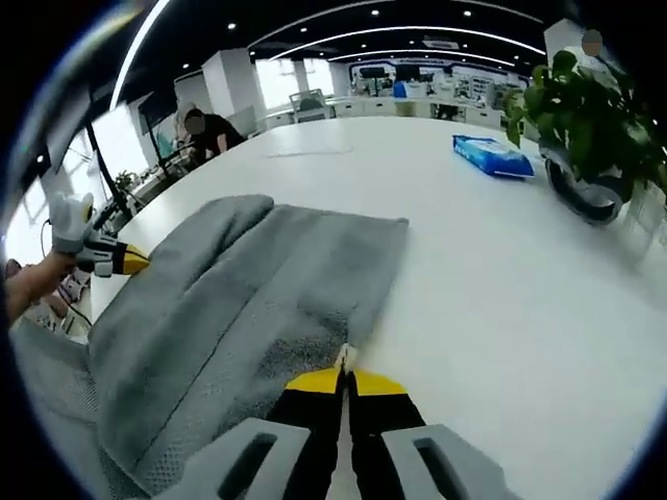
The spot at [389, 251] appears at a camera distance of 0.6ft.
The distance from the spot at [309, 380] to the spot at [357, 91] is 18.7ft.
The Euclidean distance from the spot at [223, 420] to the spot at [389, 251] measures 0.6ft.
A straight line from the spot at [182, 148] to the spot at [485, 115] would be 9.7ft long.
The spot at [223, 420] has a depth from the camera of 0.3ft.
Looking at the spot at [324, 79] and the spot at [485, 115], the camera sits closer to the spot at [485, 115].
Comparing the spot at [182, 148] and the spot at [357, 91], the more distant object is the spot at [357, 91].
